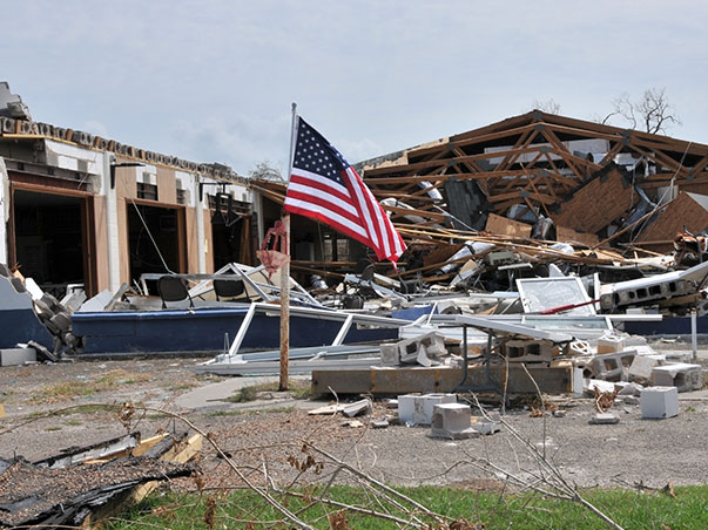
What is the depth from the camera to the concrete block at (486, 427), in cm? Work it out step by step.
Edge pixels: (472, 426), (501, 426)
Physical size parallel to the image plane: about 27.2 cm
Size in pixels = 501 - 472 = 29 px
Focal length: about 830 px
Depth = focal length * physical size / size in pixels = 830 * 27.2 / 29 = 778.5 cm
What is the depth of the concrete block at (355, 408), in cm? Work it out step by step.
Edge pixels: (342, 414), (371, 404)
Physical size parallel to the image plane: about 33.2 cm
Size in pixels = sqrt((371 - 342)^2 + (414 - 404)^2) = 31 px
Depth = focal length * physical size / size in pixels = 830 * 33.2 / 31 = 888.9 cm
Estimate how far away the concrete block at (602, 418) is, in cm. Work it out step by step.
Edge pixels: (589, 420), (620, 420)
Physical size parallel to the image plane: about 30.3 cm
Size in pixels = 620 - 589 = 31 px
Depth = focal length * physical size / size in pixels = 830 * 30.3 / 31 = 811.3 cm
